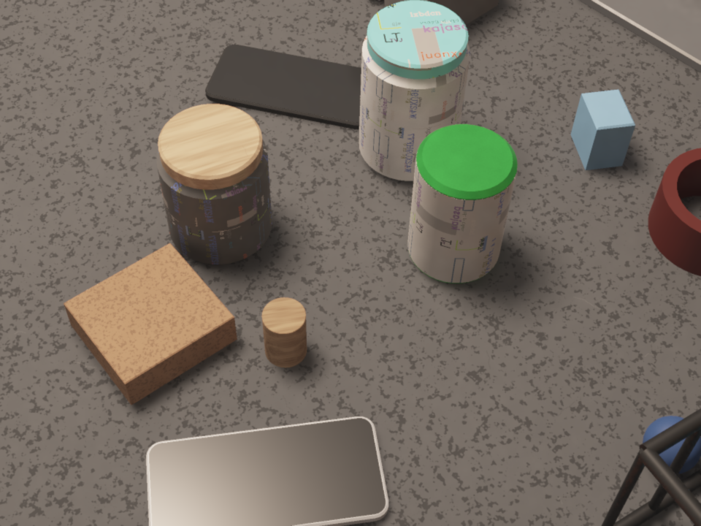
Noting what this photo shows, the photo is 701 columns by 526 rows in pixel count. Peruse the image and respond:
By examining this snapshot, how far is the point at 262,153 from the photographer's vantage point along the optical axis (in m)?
0.80

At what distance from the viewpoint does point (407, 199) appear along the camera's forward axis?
89.6 centimetres

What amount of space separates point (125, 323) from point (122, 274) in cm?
4.5

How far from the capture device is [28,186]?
897 millimetres

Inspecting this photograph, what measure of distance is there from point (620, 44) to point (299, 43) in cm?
30.6

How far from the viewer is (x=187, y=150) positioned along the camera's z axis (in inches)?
30.81

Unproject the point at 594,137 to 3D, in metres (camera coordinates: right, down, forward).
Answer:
(0.202, -0.104, 0.885)

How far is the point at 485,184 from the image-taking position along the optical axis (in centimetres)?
76.1

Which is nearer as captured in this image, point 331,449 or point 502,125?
point 331,449

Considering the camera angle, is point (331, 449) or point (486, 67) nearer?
point (331, 449)

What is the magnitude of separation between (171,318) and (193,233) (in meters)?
0.07

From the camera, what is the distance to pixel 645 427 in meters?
0.77

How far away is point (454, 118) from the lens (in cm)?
86.4

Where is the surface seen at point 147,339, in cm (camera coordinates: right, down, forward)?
(-14.7, 5.5, 77.1)

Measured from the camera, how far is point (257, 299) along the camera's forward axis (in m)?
0.83

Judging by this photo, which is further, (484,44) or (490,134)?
(484,44)

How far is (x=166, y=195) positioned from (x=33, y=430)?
0.643 feet
